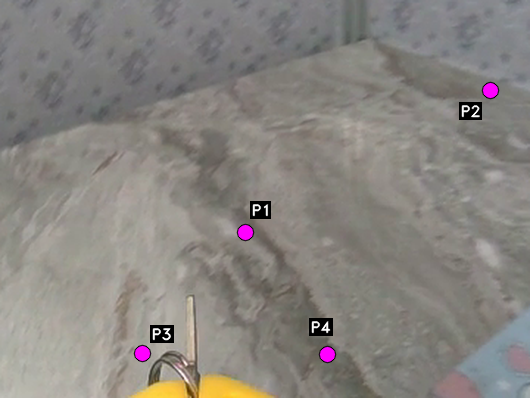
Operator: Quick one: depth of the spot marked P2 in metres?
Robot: 0.68 metres
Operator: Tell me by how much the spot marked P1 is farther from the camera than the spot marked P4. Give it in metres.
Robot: 0.11 metres
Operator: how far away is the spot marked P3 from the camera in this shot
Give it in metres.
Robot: 0.37 metres
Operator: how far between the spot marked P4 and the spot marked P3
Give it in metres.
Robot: 0.12 metres
